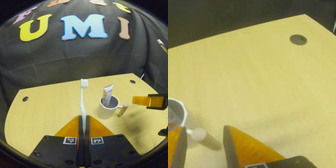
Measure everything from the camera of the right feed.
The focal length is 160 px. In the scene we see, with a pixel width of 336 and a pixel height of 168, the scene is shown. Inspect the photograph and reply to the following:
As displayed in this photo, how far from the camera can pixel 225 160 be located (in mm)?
249

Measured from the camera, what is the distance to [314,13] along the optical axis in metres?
0.603

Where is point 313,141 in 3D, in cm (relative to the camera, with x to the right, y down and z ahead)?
(12.8, 12.8, 26.4)

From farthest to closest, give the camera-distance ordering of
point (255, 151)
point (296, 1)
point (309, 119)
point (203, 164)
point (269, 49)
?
point (296, 1) → point (269, 49) → point (309, 119) → point (203, 164) → point (255, 151)

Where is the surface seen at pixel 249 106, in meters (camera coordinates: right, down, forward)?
(-0.004, 0.054, 0.323)

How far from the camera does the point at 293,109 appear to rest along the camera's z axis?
1.025ft

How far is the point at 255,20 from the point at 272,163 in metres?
0.584

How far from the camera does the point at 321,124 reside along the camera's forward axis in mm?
285

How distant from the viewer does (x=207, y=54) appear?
1.451 ft

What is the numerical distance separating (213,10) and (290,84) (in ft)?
1.251

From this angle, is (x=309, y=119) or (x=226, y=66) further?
(x=226, y=66)

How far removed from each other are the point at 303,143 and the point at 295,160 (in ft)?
0.670

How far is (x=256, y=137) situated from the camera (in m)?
0.278

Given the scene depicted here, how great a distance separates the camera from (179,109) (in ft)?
0.774

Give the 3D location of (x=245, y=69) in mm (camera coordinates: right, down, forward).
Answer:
(-16, -42, 392)

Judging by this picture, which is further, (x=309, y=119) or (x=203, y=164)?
(x=309, y=119)

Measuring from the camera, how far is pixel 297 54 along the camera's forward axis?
41.5 cm

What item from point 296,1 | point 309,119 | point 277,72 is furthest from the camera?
point 296,1

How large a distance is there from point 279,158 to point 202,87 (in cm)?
30.1

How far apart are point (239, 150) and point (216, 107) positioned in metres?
0.226

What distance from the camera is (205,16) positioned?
0.472 metres

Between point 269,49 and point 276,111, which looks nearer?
point 276,111

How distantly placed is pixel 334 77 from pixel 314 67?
6.4 centimetres
